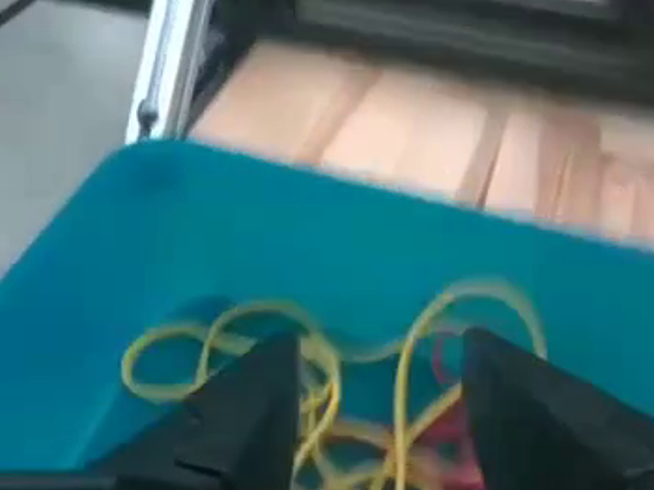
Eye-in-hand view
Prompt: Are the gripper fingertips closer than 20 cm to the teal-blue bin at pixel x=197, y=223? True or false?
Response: true

